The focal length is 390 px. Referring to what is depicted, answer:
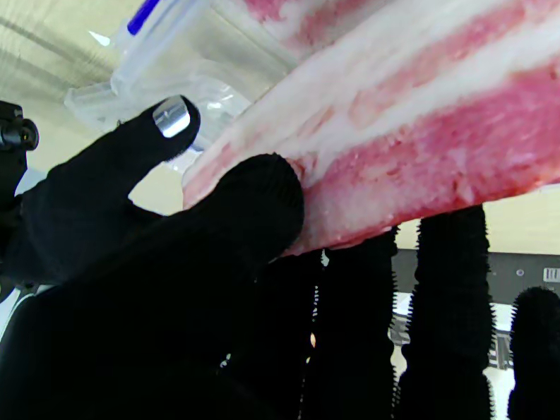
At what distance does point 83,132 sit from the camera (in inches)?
16.77

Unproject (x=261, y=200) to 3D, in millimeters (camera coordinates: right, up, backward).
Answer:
(-4, 2, -81)

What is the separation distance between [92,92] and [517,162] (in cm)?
33.9

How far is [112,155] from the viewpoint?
0.178m

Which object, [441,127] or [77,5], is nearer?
[441,127]

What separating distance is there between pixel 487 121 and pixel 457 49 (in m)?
0.018

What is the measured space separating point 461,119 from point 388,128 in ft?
0.057

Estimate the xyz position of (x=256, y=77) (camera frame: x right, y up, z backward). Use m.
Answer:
(-0.014, 0.081, -0.242)

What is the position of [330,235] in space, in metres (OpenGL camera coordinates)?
(0.014, -0.007, -0.106)

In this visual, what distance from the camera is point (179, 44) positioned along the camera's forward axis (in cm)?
23.7

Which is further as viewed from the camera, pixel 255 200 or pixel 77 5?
pixel 77 5

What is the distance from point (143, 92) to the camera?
30.1cm

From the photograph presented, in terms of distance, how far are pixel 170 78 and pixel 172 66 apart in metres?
0.012

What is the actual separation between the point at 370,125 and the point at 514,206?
333 mm

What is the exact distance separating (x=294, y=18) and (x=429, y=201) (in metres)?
0.140

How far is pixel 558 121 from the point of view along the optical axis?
0.236ft

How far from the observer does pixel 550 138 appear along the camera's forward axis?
0.073m

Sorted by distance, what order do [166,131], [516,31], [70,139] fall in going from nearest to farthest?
[516,31] < [166,131] < [70,139]

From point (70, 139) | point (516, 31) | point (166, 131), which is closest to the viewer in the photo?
point (516, 31)

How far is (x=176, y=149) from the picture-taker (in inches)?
7.08

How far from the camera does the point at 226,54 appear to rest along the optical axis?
9.13 inches

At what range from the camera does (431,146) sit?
88 millimetres

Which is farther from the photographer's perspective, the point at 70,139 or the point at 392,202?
the point at 70,139
